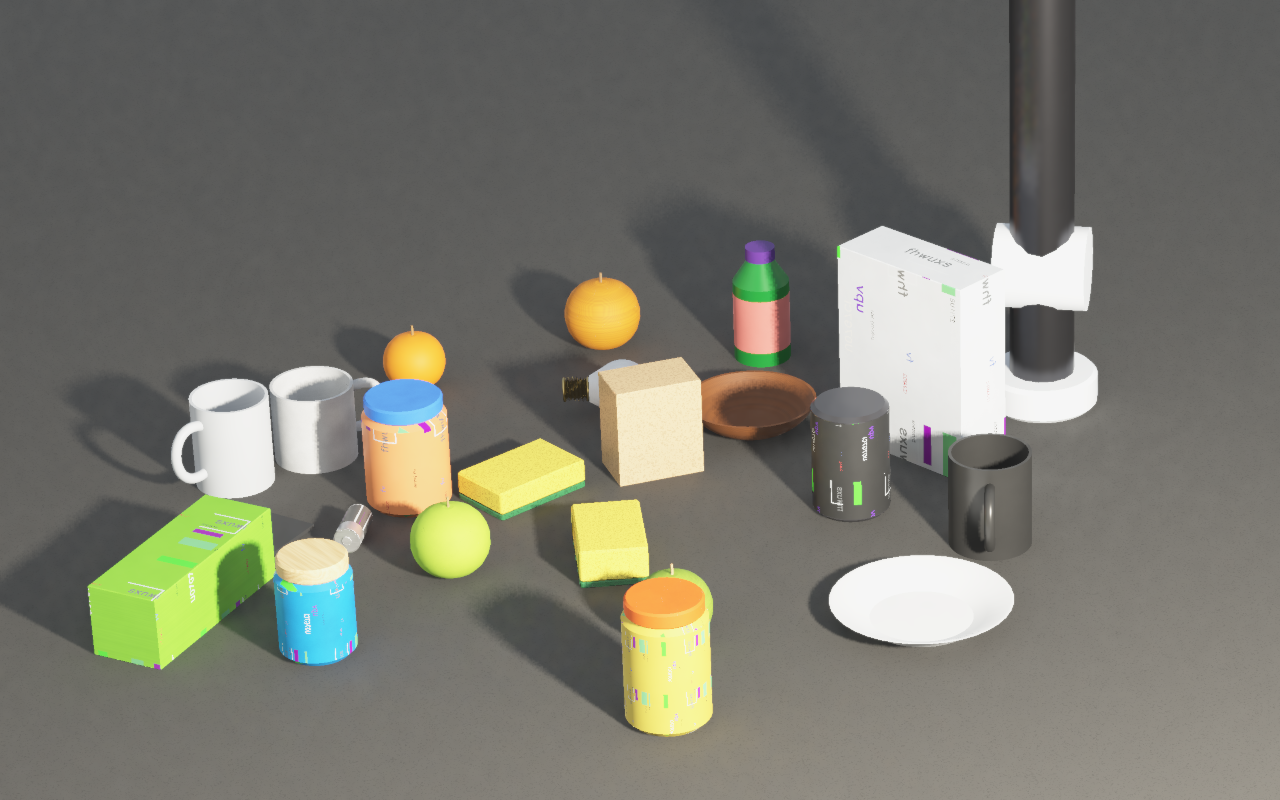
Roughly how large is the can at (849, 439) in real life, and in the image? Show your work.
Real span: about 12.6 cm
Opposite edges: (849, 387), (851, 521)
Span in pixels = sqrt((851 - 849)^2 + (521 - 387)^2) = 134 px
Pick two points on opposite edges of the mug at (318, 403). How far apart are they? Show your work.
Real span: about 11.3 cm
Opposite edges: (298, 472), (329, 367)
Span in pixels = sqrt((329 - 298)^2 + (472 - 367)^2) = 109 px
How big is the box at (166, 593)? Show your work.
Real span: about 21.4 cm
Opposite edges: (95, 651), (269, 512)
Span in pixels = sqrt((269 - 95)^2 + (651 - 512)^2) = 223 px
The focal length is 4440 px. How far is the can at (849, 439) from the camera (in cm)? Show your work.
Distance from the camera = focal length * real span / span in pixels = 4440 * 12.6 / 134 = 417.5 cm
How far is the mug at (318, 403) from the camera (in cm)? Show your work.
Distance from the camera = focal length * real span / span in pixels = 4440 * 11.3 / 109 = 460.3 cm
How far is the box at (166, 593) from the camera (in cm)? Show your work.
Distance from the camera = focal length * real span / span in pixels = 4440 * 21.4 / 223 = 426.1 cm
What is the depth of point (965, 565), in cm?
404.9
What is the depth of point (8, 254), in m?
4.812
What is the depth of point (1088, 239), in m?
4.309
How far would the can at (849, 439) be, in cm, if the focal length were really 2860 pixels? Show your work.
Distance from the camera = focal length * real span / span in pixels = 2860 * 12.6 / 134 = 268.9 cm
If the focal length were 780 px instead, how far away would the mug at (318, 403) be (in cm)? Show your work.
Distance from the camera = focal length * real span / span in pixels = 780 * 11.3 / 109 = 80.9 cm
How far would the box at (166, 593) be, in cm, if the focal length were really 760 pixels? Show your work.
Distance from the camera = focal length * real span / span in pixels = 760 * 21.4 / 223 = 72.9 cm
